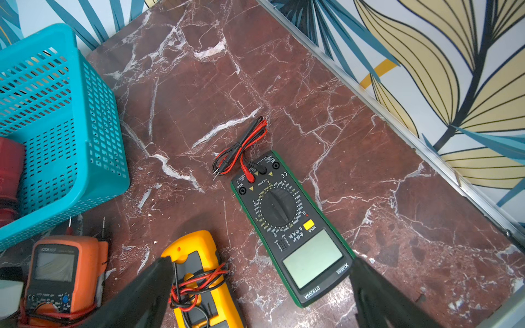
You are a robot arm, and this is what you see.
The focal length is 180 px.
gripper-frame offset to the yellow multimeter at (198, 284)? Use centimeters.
left: 7.2 cm, then down: 13.1 cm, then forward: 7.2 cm
